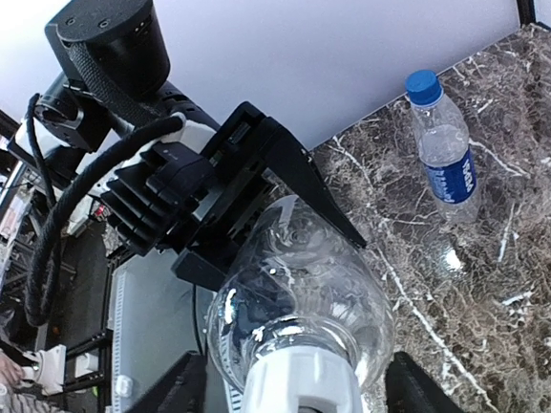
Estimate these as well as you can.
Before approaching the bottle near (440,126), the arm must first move 13 cm to the right and 3 cm up.
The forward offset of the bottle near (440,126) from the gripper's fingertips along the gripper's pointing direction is 21 cm.
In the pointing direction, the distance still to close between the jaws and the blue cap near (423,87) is 21 cm.
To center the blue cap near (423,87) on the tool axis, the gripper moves 11 cm to the right and 7 cm up.
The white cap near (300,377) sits 3 cm from the gripper's fingertips.
